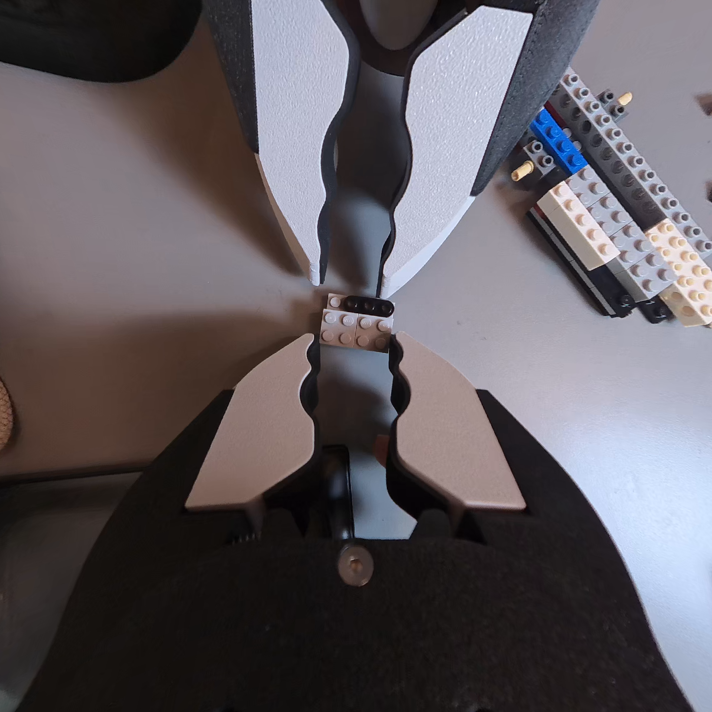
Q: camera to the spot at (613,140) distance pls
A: 13.7 cm
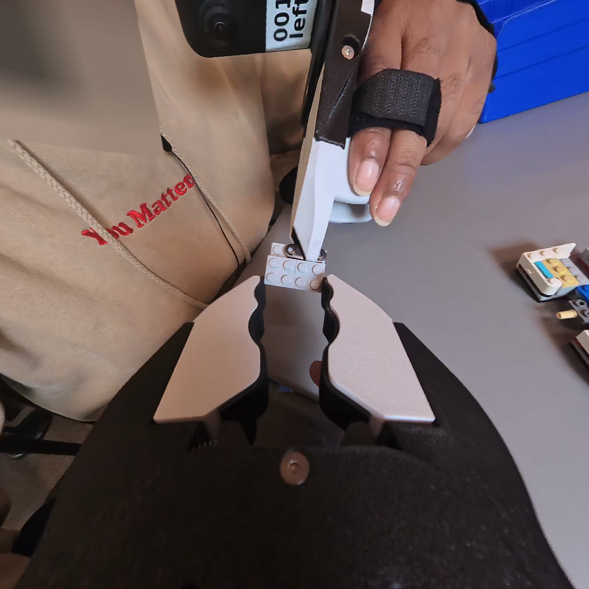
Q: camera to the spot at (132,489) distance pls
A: 5.0 cm
